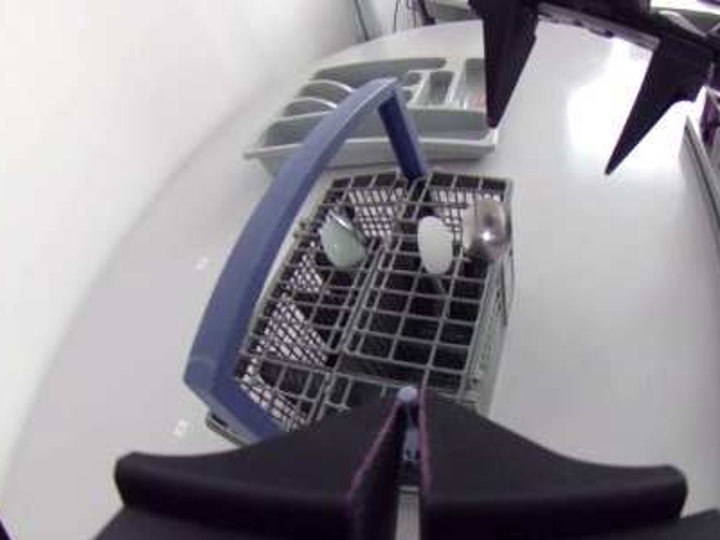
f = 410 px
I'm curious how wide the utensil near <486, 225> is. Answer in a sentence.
I'd estimate 25 mm.
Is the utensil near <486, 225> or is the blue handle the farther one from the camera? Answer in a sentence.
The utensil sits farther back.
